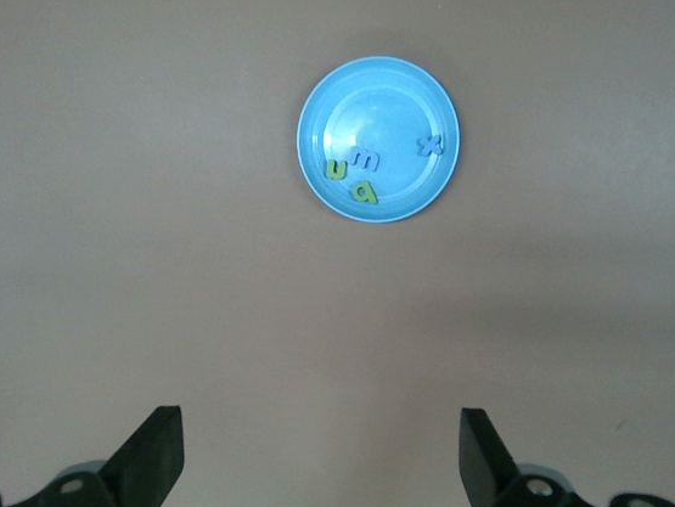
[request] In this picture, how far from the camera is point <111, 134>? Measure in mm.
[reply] Depth: 633 millimeters.
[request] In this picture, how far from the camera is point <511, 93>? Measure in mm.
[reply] Depth: 575 millimeters.
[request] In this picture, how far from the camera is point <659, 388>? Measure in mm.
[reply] Depth: 614 millimeters.
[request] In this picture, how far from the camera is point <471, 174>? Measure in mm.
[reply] Depth: 595 millimeters.
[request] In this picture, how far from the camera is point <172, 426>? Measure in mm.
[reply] Depth: 144 millimeters.
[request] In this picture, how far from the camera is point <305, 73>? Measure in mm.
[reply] Depth: 596 millimeters.
